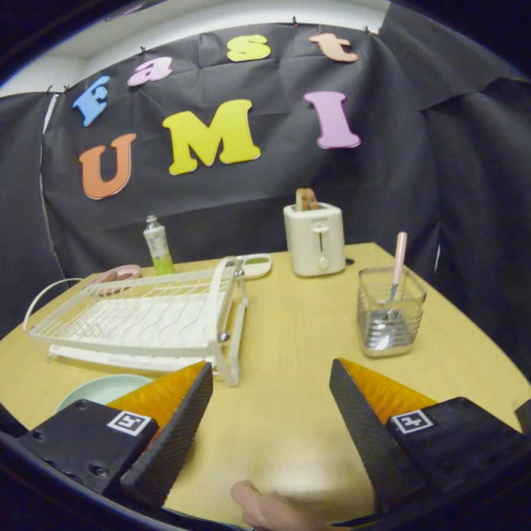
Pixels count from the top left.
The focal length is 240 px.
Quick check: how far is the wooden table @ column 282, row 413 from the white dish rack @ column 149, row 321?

Estimated: 34.5 centimetres.

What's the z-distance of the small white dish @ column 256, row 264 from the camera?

67.2 centimetres from the camera.

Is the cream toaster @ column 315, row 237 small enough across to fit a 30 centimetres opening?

yes

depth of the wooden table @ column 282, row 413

Looks like 21.2 centimetres.

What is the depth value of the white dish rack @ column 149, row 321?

Approximately 42.8 centimetres.

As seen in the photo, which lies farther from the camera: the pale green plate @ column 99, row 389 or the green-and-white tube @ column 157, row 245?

My answer is the green-and-white tube.

